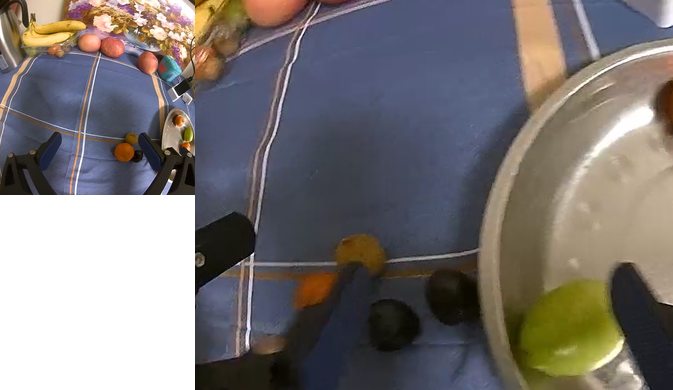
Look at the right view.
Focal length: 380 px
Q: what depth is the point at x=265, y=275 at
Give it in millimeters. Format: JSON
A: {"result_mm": 233}
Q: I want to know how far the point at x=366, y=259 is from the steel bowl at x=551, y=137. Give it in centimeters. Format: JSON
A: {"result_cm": 11.1}
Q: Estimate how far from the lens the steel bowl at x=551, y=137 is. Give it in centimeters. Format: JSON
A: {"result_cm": 17.8}
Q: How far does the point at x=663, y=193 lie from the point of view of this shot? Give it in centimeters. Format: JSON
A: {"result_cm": 17.3}
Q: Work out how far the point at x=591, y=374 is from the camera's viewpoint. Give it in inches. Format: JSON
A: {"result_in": 6.0}
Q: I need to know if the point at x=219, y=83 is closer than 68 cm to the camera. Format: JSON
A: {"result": true}
